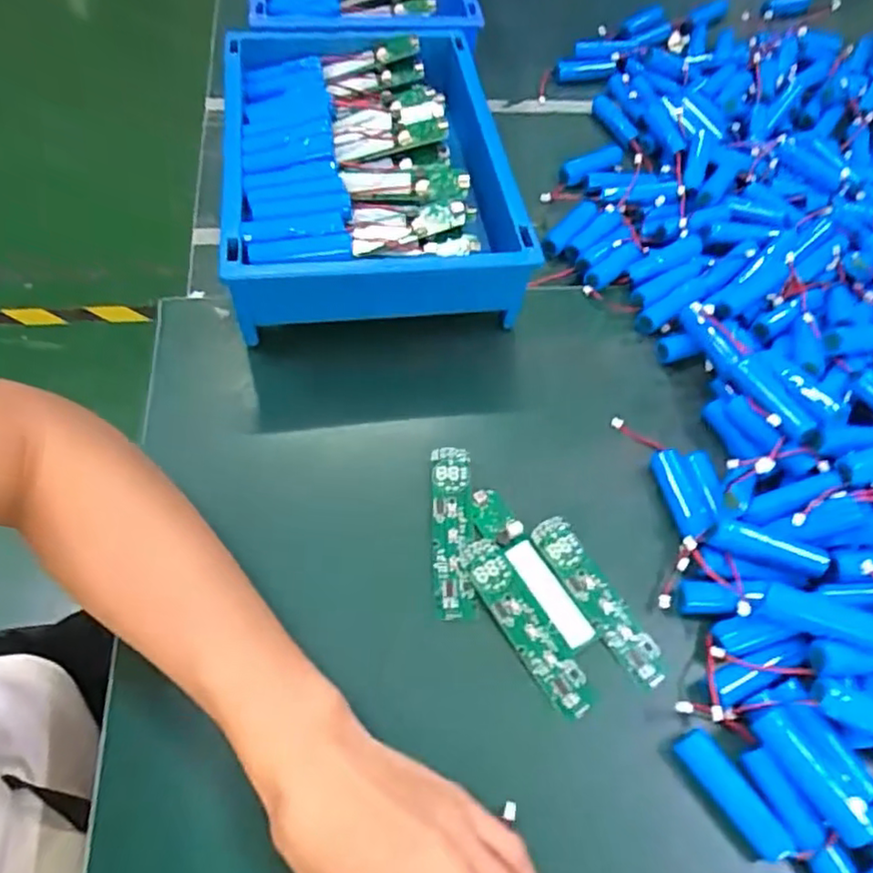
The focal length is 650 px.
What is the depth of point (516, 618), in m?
0.39
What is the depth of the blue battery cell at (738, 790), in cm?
35.0
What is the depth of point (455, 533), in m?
0.42
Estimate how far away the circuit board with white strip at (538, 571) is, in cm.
41.3
